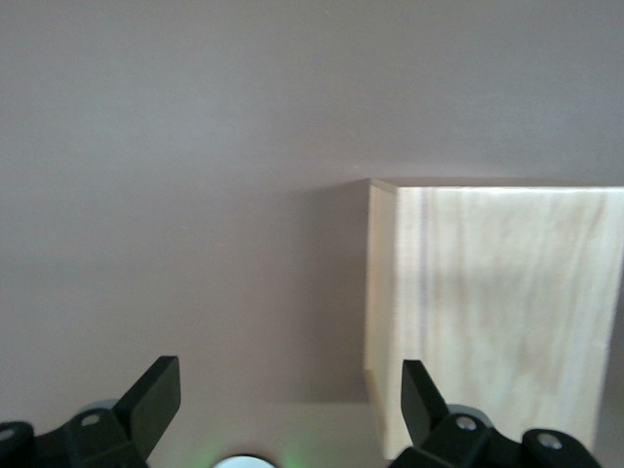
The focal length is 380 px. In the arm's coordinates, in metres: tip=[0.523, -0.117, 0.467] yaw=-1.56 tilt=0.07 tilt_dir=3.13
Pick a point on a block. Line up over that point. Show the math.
Block: pixel (492, 282)
Spot straight below the gripper: (309, 231)
Gap right in the picture: about 0.212 m
Gap up in the picture: about -0.033 m
Picture right, in the arm's axes = (cos(yaw), sin(yaw)) = (cos(-1.56), sin(-1.56)) = (0.011, -1.000)
Picture up, in the arm's axes = (-sin(yaw), cos(yaw)) = (1.000, 0.011)
Move = gap right * picture right + gap up * picture up = 0.212 * (0.011, -1.000) + (-0.033) * (1.000, 0.011) = (-0.031, -0.212) m
Target = tip + move = (0.523, -0.117) + (-0.031, -0.212) = (0.492, -0.329) m
Length of the move = sqrt((-0.031)^2 + (-0.212)^2) = 0.214 m
Lined up already (within 0.02 m)? 0.214 >= 0.02, so no
